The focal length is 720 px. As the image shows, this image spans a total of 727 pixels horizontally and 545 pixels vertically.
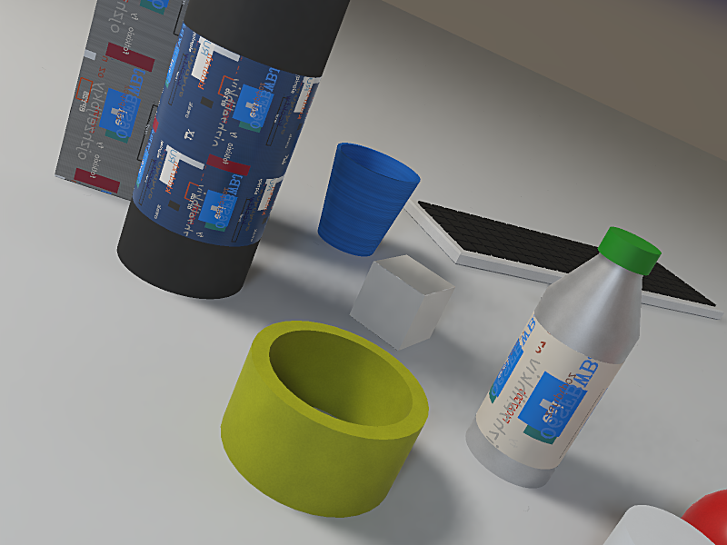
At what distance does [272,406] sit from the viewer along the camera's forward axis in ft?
1.059

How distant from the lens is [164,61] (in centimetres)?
51.4

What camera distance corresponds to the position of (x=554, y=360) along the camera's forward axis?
15.49 inches

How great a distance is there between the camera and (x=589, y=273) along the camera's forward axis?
0.391 m

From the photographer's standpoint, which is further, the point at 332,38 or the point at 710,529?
the point at 332,38

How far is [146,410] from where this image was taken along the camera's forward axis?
35.3cm

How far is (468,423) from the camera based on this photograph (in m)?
0.461

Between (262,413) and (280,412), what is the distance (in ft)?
0.037

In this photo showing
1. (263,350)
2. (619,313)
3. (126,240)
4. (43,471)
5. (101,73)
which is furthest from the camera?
(101,73)

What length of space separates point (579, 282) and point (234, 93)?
21.9 centimetres

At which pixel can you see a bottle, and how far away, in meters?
(562,362), 0.391 meters

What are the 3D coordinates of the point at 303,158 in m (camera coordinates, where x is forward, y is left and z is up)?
(0.848, 0.070, 0.133)

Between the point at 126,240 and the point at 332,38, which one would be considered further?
the point at 126,240

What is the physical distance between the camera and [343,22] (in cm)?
258.8

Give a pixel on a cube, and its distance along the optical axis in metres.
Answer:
(401, 301), 0.505 metres

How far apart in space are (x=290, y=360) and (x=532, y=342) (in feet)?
0.441

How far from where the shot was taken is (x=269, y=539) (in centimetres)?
31.1

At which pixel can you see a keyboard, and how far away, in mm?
(540, 255), 813 mm

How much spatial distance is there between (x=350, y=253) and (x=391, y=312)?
0.139 m

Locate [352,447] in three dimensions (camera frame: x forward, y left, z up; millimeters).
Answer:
(319, 5, -77)
